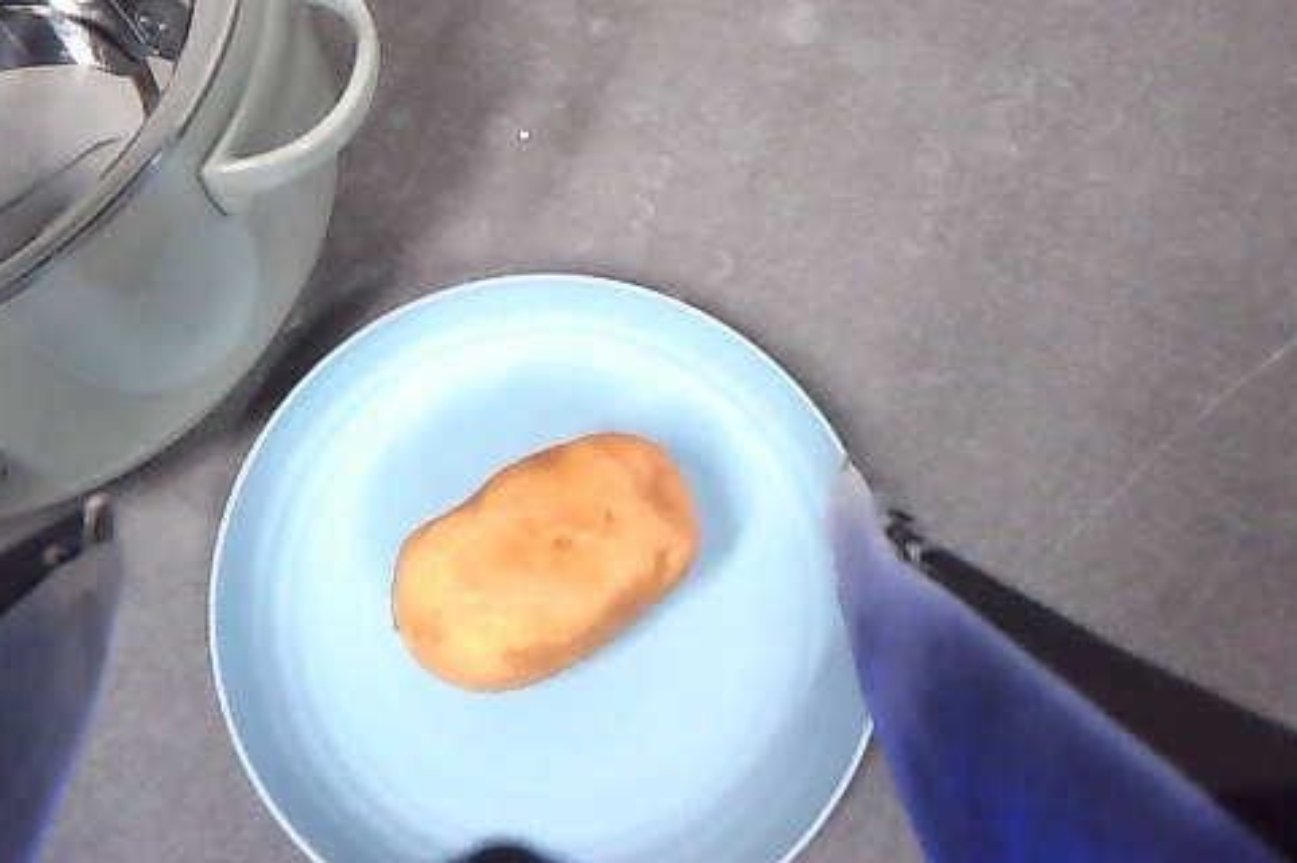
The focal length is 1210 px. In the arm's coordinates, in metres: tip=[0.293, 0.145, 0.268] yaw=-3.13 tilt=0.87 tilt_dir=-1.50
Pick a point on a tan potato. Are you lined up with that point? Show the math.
Tan potato: pixel (575, 538)
Going straight down, the gripper lands at: (528, 801)
Gap right in the picture ≈ 0.015 m
Gap up in the picture ≈ 0.061 m
Picture right, in the arm's axes = (cos(yaw), sin(yaw)) = (cos(-3.13), sin(-3.13)) = (-1.000, -0.012)
Picture up, in the arm's axes = (-sin(yaw), cos(yaw)) = (0.012, -1.000)
Move = gap right × picture right + gap up × picture up = 0.015 × (-1.000, -0.012) + 0.061 × (0.012, -1.000) = (-0.014, -0.061) m
Goal = tip + move = (0.293, 0.145) + (-0.014, -0.061) = (0.279, 0.084) m
Distance to move = √((-0.014)² + (-0.061)²) = 0.063 m
Lined up (within 0.02 m)? 0.063 ≥ 0.02, so no
